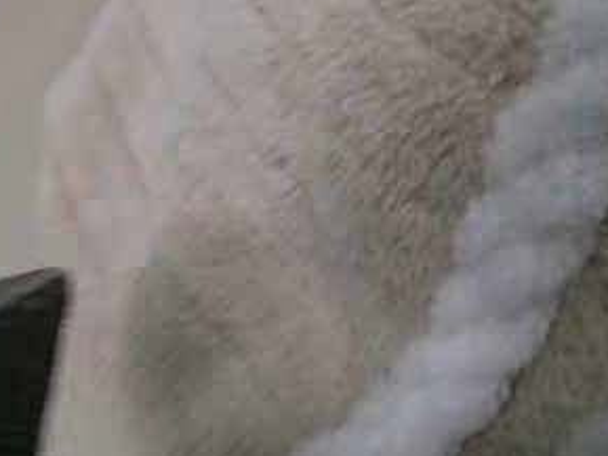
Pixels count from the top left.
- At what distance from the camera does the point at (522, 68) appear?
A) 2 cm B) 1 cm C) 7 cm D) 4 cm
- C
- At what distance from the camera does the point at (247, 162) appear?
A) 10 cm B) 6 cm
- A
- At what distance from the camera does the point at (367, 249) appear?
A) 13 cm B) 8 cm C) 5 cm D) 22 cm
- B
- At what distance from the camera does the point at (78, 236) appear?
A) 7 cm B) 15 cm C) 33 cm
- B
